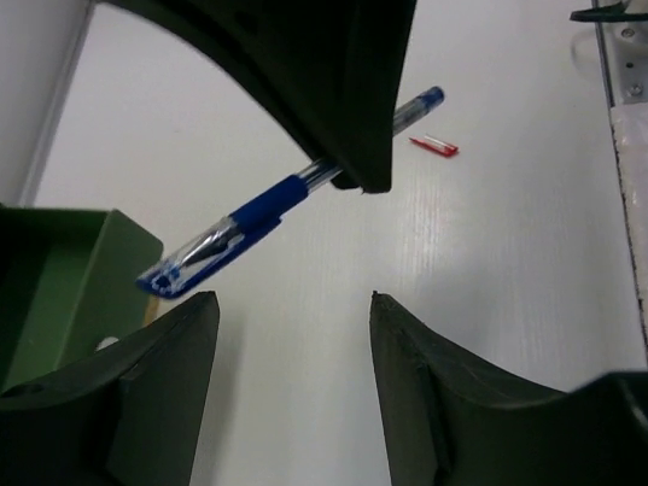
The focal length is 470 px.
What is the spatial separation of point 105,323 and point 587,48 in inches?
19.79

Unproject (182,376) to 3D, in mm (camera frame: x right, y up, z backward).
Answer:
(-34, -32, -113)

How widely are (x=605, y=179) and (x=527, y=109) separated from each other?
10.1cm

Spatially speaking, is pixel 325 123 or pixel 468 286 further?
pixel 468 286

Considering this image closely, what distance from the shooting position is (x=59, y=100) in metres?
0.718

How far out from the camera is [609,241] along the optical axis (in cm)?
40.4

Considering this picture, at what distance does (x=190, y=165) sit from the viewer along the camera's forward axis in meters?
0.576

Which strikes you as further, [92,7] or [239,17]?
[92,7]

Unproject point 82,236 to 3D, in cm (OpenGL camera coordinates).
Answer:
(-19.2, 0.5, -37.0)

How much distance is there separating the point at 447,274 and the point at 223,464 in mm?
271

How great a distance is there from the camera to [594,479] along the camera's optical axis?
40 mm

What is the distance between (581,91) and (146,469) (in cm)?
50.4

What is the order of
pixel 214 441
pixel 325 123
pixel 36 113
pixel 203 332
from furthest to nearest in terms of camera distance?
pixel 36 113 → pixel 214 441 → pixel 325 123 → pixel 203 332

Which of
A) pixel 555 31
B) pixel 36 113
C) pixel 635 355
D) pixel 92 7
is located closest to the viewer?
pixel 635 355

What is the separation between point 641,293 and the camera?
0.381 m

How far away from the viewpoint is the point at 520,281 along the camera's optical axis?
41.4cm

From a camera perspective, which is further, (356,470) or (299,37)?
(356,470)

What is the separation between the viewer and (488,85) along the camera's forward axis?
49.3 centimetres

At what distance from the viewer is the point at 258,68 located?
0.159 m

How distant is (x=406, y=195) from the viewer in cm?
47.5

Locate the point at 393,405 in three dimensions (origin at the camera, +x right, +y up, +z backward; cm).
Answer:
(1.6, -3.8, -11.2)

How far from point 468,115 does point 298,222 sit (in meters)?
0.207

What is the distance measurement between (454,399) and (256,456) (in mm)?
406
